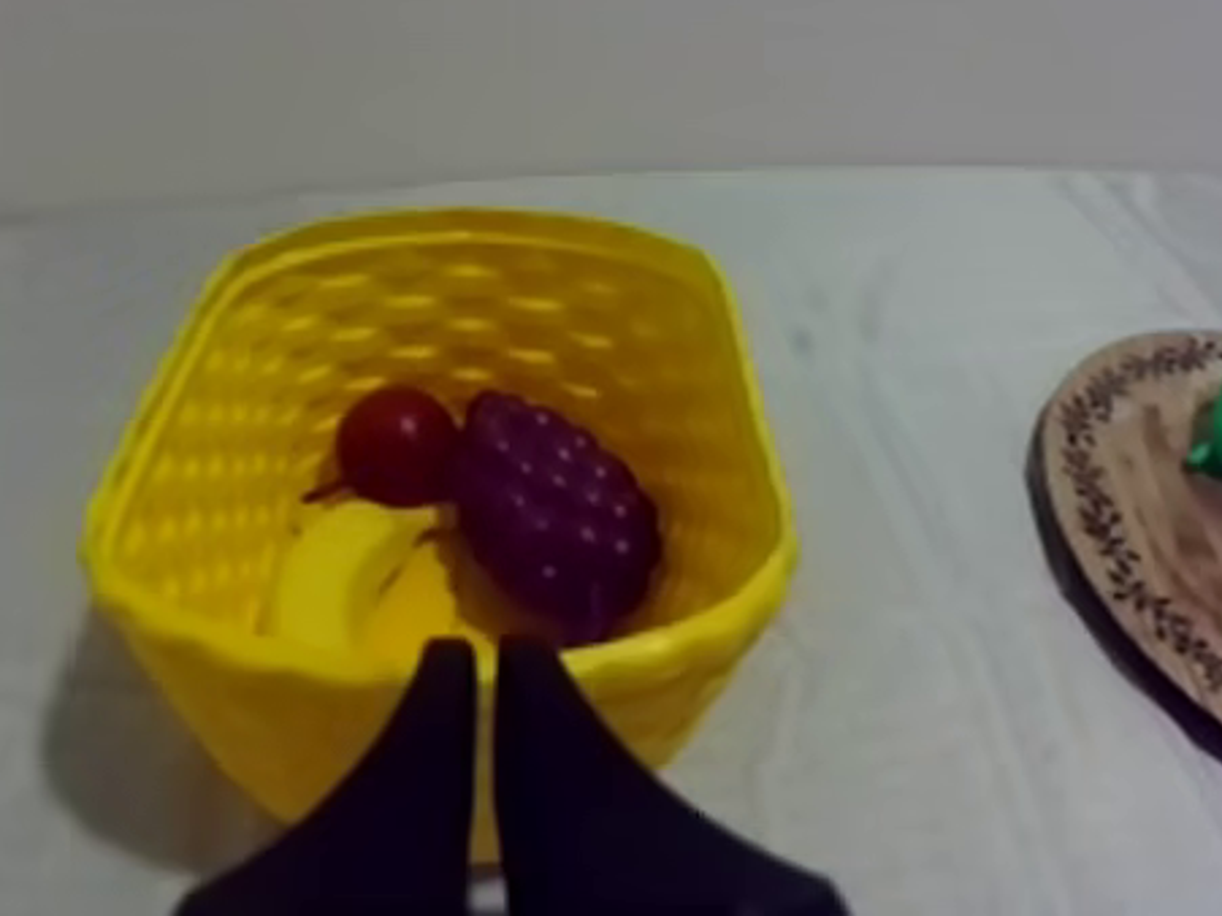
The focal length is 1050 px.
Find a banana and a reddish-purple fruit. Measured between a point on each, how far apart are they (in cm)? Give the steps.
Banana: at (356, 537), depth ≈ 37.8 cm
Reddish-purple fruit: at (551, 502), depth ≈ 35.6 cm
Offset in the image plane ≈ 7.0 cm
Depth offset = 37.8 - 35.6 = 2.2 cm
Straight-line distance = sqrt(offset in the image plane^2 + depth offset^2) = sqrt(7.0^2 + 2.2^2) = 7.3 cm
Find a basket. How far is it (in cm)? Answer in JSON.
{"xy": [456, 302], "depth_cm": 41.1}
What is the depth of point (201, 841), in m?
0.308
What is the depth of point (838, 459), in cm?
42.7
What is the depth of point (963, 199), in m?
0.603
